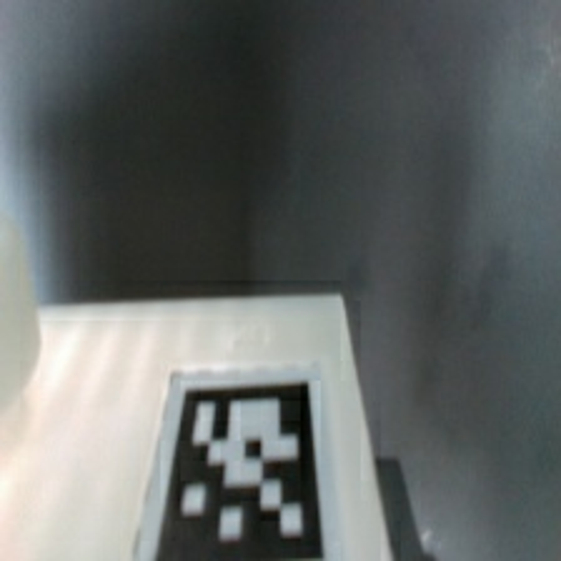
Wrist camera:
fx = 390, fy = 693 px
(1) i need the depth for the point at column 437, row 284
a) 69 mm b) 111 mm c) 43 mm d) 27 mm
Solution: b)
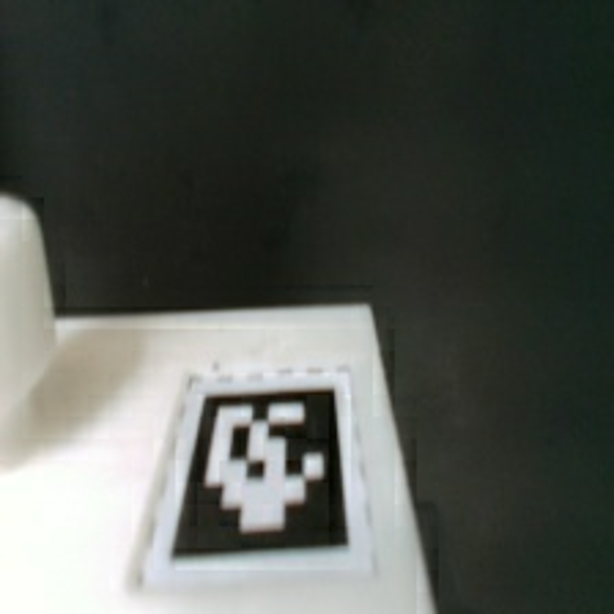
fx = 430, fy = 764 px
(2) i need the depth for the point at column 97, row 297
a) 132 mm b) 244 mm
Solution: a)
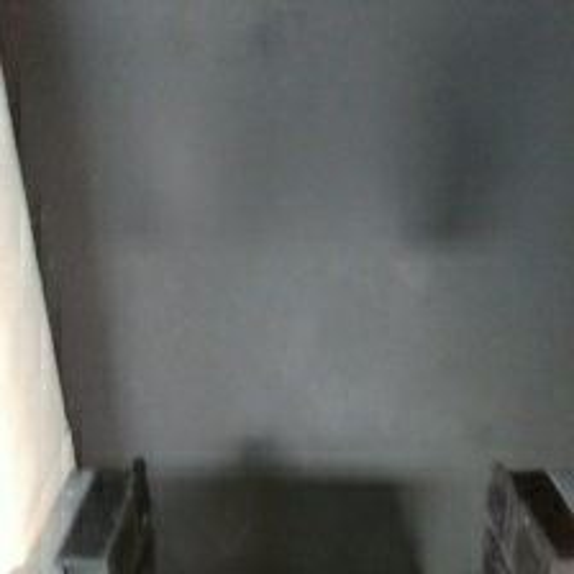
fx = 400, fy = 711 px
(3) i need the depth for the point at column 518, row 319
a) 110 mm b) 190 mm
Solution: a)
